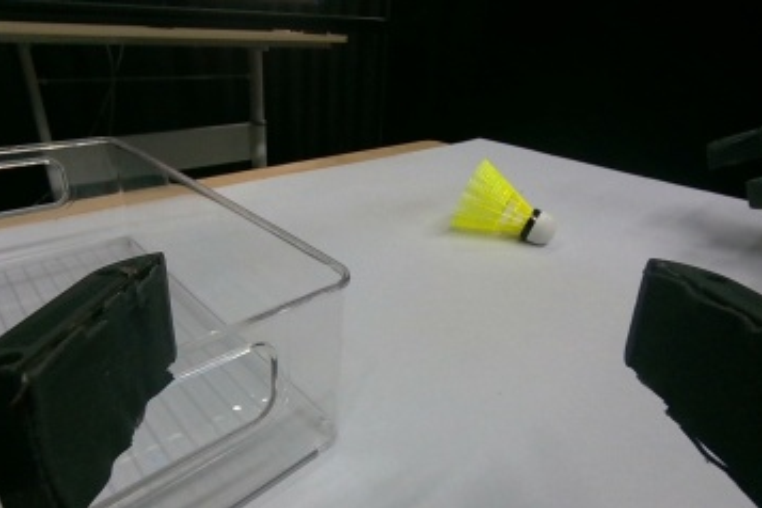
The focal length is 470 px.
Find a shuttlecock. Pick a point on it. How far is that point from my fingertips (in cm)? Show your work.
Where the fingertips would meet: at (396, 287), depth ~ 11.4 cm
Shuttlecock: at (496, 212), depth ~ 38.8 cm
Forward = object depth - fingertip depth = 38.8 - 11.4 = 27.4 cm
Right of the fingertips ~ 10.7 cm
Down from the fingertips ~ -4.4 cm
Distance = sqrt(forward**2 + right**2 + down**2) = sqrt(27.4**2 + 10.7**2 + (-4.4)**2) = 29.7 cm
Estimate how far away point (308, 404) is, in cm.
17.2
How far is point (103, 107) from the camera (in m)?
1.74
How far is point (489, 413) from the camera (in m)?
0.21
